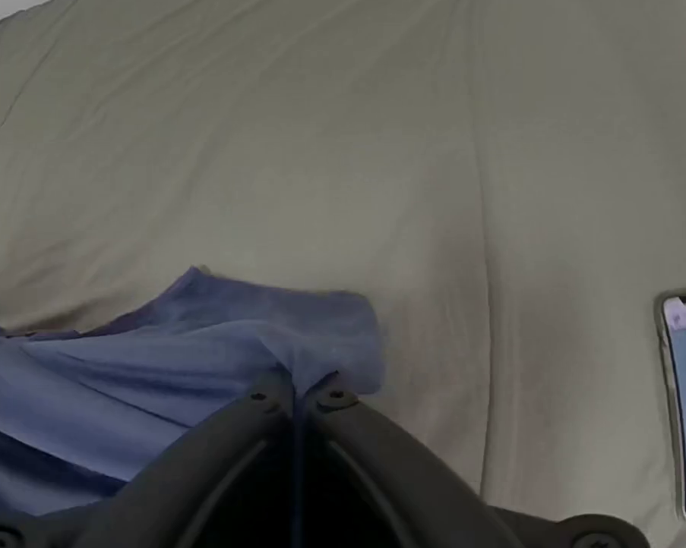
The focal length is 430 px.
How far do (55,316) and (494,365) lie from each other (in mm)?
328

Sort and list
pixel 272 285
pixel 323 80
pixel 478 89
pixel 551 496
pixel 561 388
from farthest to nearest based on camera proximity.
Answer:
pixel 323 80 → pixel 478 89 → pixel 272 285 → pixel 561 388 → pixel 551 496

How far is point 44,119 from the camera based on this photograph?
1.471 ft

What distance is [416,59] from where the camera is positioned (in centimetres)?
37.2

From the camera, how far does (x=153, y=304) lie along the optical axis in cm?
28.8

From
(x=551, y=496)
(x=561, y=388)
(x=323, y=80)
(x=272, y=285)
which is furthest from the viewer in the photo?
(x=323, y=80)

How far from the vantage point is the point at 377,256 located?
289 mm

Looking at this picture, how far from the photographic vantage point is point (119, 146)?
0.39 metres

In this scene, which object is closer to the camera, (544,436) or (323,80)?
(544,436)

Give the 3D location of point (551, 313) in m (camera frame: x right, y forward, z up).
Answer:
(0.129, 0.252, -0.028)

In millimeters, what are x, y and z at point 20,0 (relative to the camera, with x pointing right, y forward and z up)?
(-962, 845, 772)

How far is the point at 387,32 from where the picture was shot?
0.40 m

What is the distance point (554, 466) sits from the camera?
0.699 ft

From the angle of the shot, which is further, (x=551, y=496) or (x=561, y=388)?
(x=561, y=388)

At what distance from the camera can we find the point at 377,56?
38.4cm

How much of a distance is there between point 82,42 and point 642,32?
0.80 m

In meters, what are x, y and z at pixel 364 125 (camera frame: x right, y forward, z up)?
(0.019, 0.344, 0.123)

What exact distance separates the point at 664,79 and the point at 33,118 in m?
0.75

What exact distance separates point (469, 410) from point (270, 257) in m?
0.17

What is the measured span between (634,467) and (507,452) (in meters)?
0.08

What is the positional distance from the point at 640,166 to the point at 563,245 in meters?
0.10

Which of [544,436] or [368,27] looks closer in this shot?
[544,436]

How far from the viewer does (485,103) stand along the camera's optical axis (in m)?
0.33
